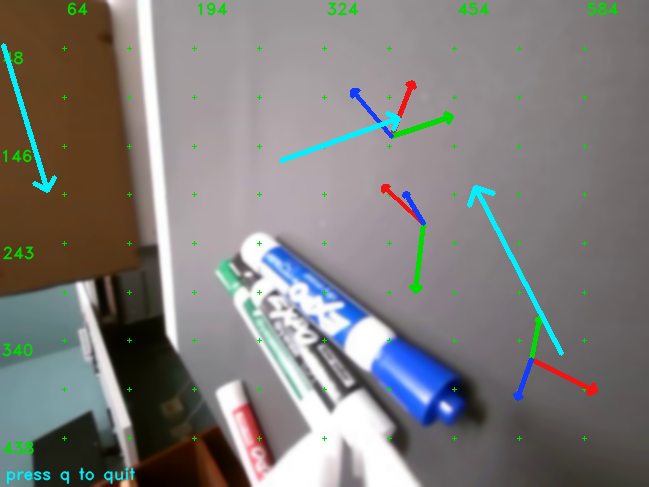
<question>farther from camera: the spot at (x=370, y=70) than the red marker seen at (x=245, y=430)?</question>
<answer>no</answer>
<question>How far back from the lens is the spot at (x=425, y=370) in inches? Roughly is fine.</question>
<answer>4 in</answer>
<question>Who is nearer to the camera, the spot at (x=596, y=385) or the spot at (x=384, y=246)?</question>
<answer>the spot at (x=596, y=385)</answer>
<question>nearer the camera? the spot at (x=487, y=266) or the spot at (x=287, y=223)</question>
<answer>the spot at (x=487, y=266)</answer>
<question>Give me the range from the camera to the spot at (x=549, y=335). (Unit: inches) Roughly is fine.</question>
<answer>3 in</answer>
